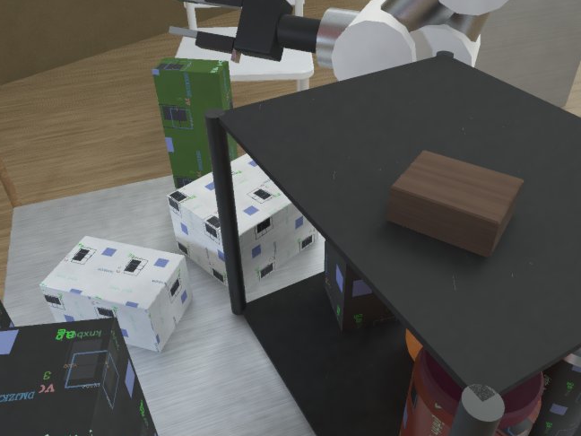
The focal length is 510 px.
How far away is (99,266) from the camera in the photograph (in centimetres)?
52.6

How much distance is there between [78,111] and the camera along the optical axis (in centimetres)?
234.9

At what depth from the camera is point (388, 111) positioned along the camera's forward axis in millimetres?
409

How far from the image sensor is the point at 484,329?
23.8cm

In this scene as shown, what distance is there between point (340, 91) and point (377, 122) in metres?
0.061

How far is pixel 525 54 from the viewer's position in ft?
6.665

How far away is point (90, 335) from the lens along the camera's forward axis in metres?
0.260

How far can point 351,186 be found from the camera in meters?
0.330

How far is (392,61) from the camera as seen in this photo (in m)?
0.560

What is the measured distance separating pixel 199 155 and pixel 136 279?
9.42 inches

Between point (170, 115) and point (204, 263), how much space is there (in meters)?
0.206

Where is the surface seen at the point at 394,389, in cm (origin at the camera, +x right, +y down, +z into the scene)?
(9.6, 15.9, 47.6)

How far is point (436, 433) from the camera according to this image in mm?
329

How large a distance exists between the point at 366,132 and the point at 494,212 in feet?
0.466

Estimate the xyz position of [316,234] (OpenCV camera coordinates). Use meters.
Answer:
(0.032, 0.021, 0.641)

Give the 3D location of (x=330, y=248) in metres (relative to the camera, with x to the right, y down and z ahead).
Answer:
(0.040, 0.030, 0.517)
